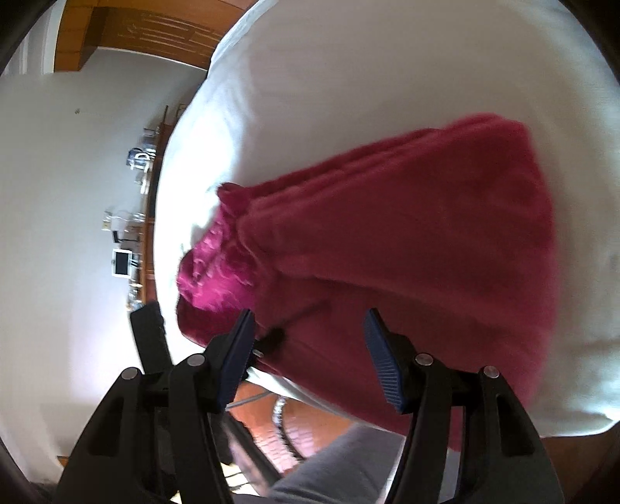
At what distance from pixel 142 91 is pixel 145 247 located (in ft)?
7.35

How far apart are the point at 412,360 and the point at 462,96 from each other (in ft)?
0.62

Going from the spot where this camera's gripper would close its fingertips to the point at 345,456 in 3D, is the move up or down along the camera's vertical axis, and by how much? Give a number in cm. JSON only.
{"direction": "down", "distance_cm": 42.5}

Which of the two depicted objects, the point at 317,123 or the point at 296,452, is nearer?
the point at 317,123

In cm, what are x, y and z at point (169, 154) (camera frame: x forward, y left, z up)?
(69.6, 49.1, 34.9)

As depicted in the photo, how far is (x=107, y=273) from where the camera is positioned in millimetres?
1651

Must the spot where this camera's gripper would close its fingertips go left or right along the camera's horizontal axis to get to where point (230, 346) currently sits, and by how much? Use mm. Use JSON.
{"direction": "left", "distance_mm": 33}

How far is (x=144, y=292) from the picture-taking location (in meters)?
1.60

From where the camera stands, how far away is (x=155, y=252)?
0.82 m

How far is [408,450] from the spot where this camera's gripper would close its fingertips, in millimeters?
91

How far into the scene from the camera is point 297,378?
0.20 m

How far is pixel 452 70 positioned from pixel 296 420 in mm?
1545

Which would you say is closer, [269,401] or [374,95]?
[374,95]

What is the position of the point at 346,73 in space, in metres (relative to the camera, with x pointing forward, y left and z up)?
(0.201, -0.039, 0.189)

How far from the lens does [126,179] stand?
1.87 metres

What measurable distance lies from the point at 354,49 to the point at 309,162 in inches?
5.75

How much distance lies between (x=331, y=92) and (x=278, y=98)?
0.10 meters

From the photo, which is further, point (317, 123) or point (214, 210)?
point (214, 210)

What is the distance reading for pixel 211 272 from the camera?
0.38 metres

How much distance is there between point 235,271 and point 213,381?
0.27 meters

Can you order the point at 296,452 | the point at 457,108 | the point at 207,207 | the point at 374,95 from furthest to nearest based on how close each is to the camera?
the point at 296,452
the point at 207,207
the point at 374,95
the point at 457,108

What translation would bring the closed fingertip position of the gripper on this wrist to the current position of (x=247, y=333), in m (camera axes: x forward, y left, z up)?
(-0.023, 0.030, -0.001)

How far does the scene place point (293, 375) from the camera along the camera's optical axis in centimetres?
20.1

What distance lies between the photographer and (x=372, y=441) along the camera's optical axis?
0.44m

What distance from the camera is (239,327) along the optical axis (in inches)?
4.01

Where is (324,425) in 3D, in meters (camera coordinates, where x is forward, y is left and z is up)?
(1.020, -0.078, -0.894)

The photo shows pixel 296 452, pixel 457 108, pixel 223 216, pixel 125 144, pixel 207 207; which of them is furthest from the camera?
pixel 125 144
